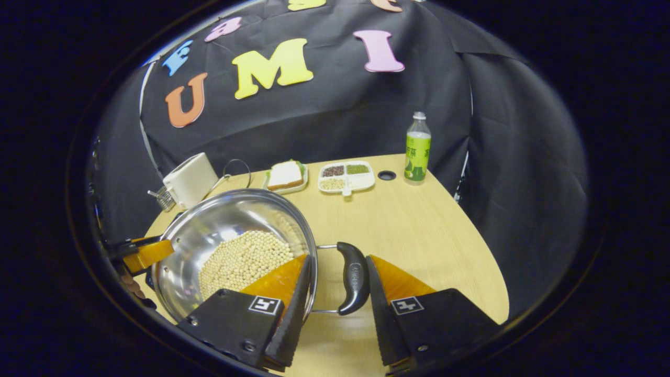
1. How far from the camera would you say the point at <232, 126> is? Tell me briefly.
Somewhere near 0.618 meters.
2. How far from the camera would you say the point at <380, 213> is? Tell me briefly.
Somewhere near 0.359 meters.
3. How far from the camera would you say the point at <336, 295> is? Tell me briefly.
Somewhere near 0.212 meters.
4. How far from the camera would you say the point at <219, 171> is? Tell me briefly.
Somewhere near 0.725 meters.
